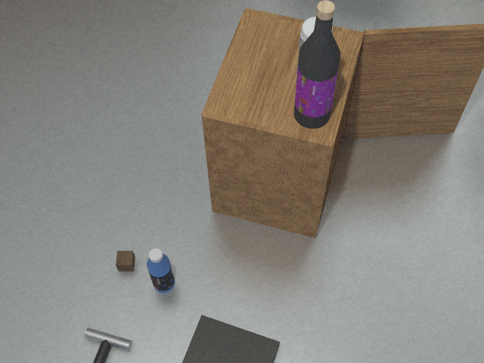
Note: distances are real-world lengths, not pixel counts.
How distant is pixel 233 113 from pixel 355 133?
555 millimetres

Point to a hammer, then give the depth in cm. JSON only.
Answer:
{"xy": [106, 343], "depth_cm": 152.2}

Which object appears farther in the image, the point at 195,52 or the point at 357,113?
the point at 195,52

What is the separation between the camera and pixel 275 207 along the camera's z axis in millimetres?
1606

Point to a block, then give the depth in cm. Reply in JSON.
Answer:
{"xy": [125, 261], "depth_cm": 161.3}

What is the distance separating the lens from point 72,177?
178.6 centimetres

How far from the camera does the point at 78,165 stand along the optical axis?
5.925 feet

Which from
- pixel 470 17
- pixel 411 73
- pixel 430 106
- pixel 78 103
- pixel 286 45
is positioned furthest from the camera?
pixel 470 17

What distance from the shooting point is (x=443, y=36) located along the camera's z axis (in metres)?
1.501

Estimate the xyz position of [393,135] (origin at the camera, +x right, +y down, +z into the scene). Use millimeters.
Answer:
(425, -128, 1835)

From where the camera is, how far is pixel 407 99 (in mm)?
1696

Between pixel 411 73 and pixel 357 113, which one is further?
pixel 357 113

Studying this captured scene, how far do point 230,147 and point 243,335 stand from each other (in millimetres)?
444

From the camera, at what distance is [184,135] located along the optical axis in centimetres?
185.2

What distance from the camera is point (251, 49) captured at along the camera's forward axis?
1460 millimetres

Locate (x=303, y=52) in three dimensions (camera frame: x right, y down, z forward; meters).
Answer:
(0.112, -0.235, 1.192)

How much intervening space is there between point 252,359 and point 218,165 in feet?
1.476

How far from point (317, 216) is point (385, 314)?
0.936 ft

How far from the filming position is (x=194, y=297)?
1604mm
